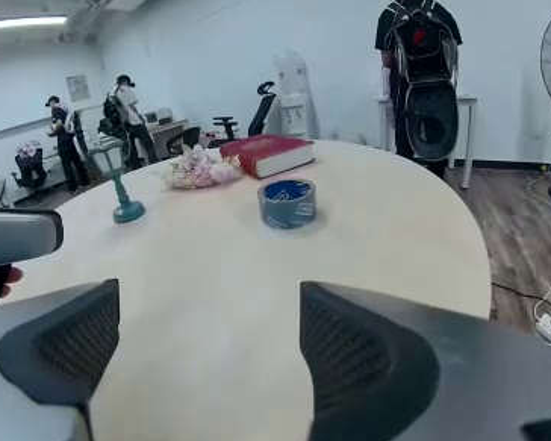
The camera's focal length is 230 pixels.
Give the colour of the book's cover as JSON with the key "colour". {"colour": "red"}
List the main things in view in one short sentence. A round table holds a thick book, a bunch of flowers, a roll of tape and a stand with a round base, with people, chairs and desks in the background.
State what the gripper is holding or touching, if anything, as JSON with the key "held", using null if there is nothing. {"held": null}
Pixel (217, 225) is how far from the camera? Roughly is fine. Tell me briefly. Measured from the camera, pixel (217, 225) is 0.39 m away.
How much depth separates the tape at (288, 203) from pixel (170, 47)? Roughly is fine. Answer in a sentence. Compared with the tape at (288, 203), pixel (170, 47) is farther from the lens by 2.38 m.
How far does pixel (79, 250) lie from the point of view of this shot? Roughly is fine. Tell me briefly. Judging by eye, pixel (79, 250) is 0.33 m from the camera.
